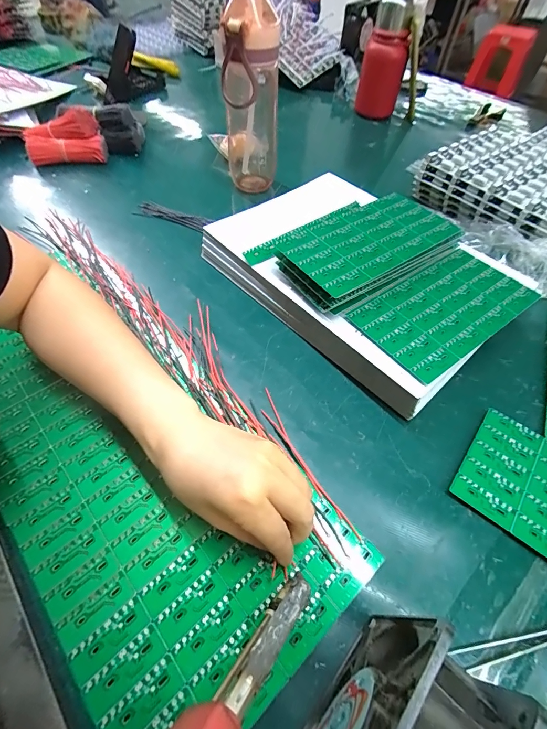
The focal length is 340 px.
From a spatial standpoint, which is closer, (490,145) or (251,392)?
(251,392)

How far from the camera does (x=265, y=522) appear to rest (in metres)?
0.20

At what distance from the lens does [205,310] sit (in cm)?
36.6

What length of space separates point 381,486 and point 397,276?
0.22m

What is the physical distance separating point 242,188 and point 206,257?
0.19m

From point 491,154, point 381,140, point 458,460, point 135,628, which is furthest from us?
point 381,140

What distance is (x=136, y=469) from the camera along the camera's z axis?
0.28 m

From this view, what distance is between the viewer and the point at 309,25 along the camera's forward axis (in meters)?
0.79

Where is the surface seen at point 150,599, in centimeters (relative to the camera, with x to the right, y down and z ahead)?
(-8.2, 15.8, 22.6)

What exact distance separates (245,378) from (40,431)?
18.6 centimetres

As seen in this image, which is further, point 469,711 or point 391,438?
point 391,438

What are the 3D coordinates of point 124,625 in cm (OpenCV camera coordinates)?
(-9.6, 16.9, 21.7)

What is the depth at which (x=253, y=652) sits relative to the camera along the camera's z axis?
165 millimetres

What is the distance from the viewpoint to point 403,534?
0.847 feet

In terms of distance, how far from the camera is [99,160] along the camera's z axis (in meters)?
0.56

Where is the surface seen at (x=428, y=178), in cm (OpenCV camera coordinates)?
(23.2, -27.9, 50.1)

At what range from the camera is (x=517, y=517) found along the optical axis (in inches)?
10.28

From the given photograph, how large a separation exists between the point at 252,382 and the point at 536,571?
10.49 inches

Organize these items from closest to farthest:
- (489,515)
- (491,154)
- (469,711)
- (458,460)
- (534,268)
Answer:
(469,711) → (489,515) → (458,460) → (534,268) → (491,154)

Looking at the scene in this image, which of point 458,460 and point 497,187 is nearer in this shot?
point 458,460

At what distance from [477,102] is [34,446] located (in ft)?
3.35

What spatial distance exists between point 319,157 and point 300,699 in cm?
96.9

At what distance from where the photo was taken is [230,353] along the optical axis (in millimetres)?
354
